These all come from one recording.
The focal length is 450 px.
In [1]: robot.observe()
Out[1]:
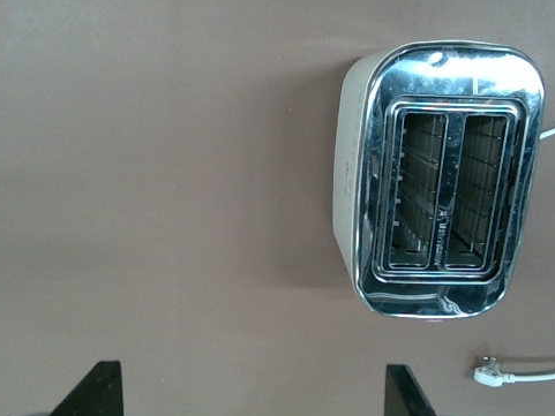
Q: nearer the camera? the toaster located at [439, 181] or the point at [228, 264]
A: The toaster located at [439, 181]
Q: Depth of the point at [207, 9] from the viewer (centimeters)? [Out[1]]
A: 50.9 cm
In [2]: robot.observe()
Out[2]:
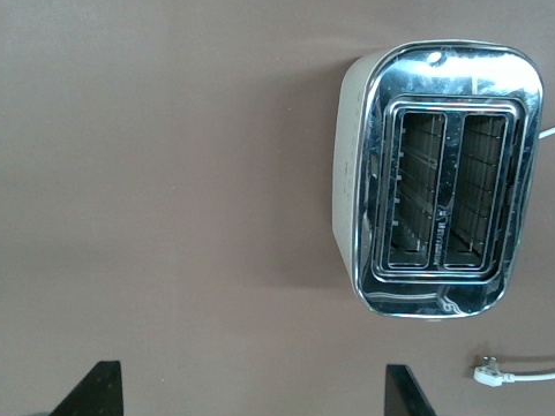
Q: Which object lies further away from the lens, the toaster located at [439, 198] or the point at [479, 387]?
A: The point at [479, 387]
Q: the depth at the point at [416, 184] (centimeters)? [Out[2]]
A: 41.8 cm
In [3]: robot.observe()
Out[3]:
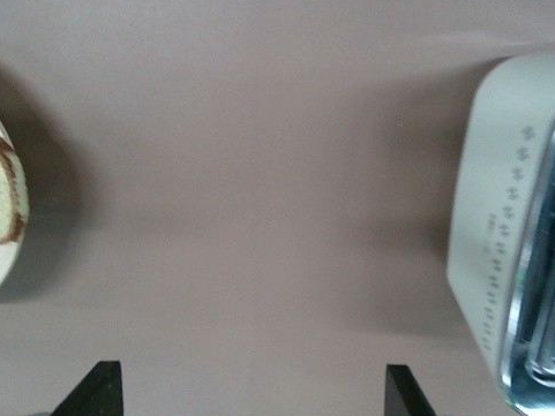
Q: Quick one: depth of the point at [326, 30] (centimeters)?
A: 40.1 cm
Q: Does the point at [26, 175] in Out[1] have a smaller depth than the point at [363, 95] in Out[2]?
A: No
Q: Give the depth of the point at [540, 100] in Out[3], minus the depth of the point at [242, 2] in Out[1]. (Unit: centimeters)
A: -23.7 cm
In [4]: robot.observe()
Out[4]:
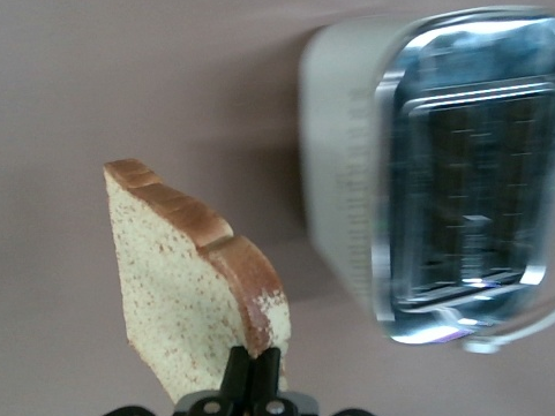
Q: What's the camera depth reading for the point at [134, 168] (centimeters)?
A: 20.2 cm
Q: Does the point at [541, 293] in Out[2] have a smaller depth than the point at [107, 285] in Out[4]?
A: No
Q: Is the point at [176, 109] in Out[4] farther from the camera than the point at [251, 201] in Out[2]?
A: No
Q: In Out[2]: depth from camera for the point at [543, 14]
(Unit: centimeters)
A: 51.1 cm
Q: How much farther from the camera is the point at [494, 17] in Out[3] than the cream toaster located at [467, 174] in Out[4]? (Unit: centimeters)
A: 7.1 cm
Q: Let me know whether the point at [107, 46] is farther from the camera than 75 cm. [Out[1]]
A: No
